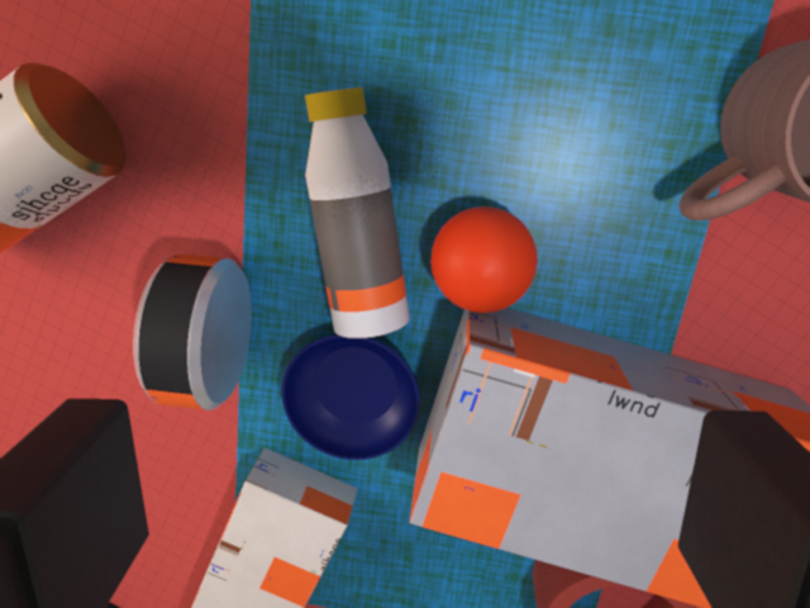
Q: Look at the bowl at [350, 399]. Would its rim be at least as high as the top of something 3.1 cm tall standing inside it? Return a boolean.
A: false
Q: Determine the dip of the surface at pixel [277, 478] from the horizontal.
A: approx. 90 degrees
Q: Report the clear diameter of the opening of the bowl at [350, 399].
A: approx. 8.1 cm
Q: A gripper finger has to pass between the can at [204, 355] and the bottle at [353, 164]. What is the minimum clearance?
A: approx. 4.8 cm
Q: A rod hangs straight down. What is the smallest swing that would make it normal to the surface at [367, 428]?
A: approx. 33 degrees
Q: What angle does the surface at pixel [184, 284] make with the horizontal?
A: approx. 57 degrees
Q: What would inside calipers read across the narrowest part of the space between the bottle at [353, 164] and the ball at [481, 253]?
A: approx. 1.7 cm
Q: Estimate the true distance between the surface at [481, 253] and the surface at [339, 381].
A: approx. 13.8 cm
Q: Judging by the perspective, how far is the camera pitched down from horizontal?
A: approx. 70 degrees
